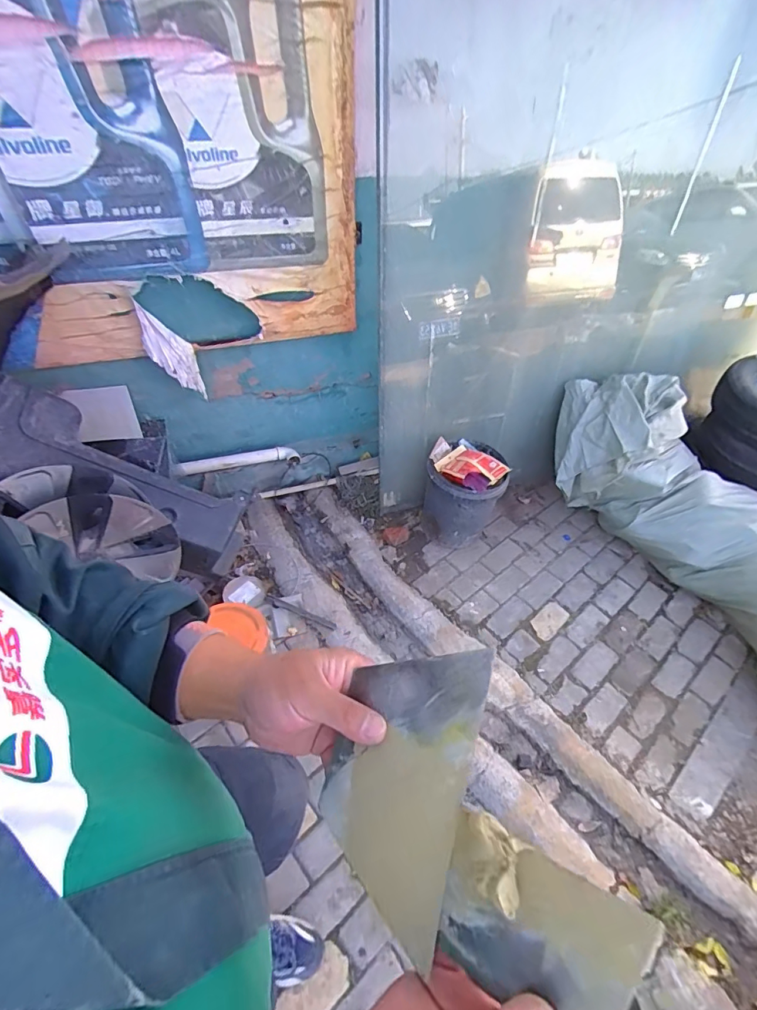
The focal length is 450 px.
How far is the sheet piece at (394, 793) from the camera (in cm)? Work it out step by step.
Edge pixels: (489, 649), (420, 977)
Real size ~ 23.0 cm
Size in the image = sqrt((489 - 420)**2 + (977 - 649)**2) = 335 px
Distance from the camera = focal length * real size / size in the image = 450 * 23.0 / 335 = 30.9 cm
